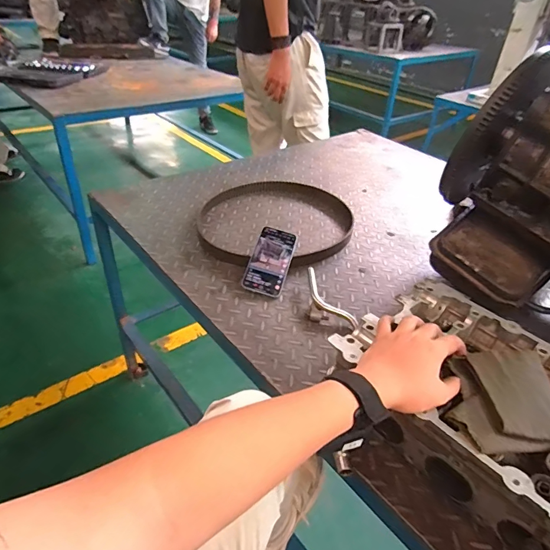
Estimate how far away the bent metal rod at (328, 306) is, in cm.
77.2
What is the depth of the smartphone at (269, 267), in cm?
82.9
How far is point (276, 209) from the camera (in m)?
0.997
